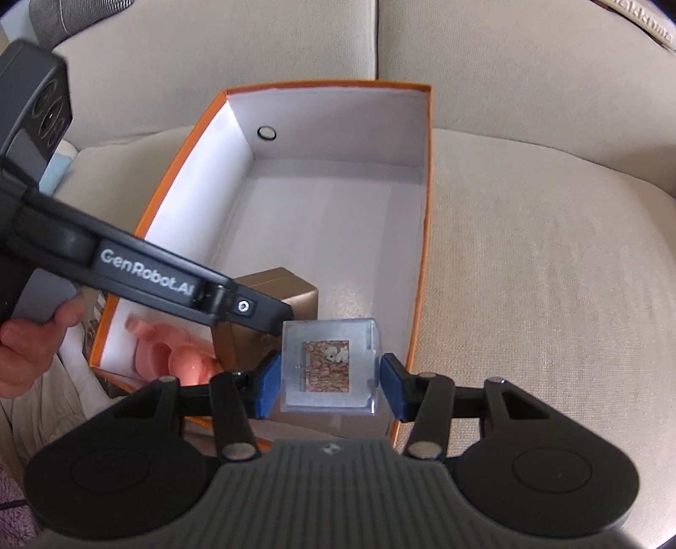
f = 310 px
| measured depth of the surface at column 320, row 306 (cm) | 26 |
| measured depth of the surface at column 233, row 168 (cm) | 31 |
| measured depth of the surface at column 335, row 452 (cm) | 6 |
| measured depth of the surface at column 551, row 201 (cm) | 30 |
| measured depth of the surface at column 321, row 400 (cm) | 12 |
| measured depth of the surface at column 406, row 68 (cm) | 35 |
